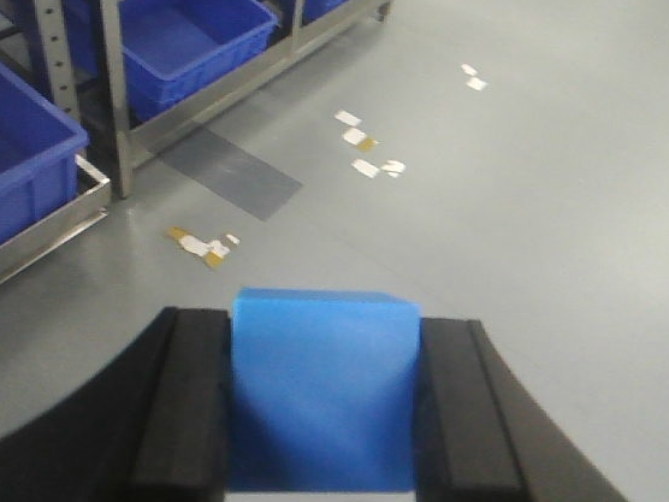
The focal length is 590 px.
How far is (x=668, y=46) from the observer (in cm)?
249.6

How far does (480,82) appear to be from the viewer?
185.1 cm

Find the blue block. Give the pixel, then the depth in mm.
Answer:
[325, 388], 110 mm

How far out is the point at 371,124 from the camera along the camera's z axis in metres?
1.628

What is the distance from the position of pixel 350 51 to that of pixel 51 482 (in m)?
1.925

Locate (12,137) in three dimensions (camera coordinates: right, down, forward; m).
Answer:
(-0.640, -0.225, 1.147)

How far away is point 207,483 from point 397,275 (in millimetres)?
1205

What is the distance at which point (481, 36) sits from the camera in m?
2.048

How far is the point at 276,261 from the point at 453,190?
47.4 cm

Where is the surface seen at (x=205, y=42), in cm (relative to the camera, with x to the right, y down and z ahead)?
(-34.0, -54.8, 152.5)

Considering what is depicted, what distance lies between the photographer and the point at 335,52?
1851 mm

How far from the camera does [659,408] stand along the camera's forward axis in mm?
1272

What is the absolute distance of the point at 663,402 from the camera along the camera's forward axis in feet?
4.239

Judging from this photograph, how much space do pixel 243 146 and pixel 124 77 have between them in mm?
489

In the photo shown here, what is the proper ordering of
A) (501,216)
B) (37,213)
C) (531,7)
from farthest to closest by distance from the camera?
(531,7), (501,216), (37,213)

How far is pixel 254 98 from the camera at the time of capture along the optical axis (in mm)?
1720

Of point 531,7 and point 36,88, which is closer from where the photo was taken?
point 36,88
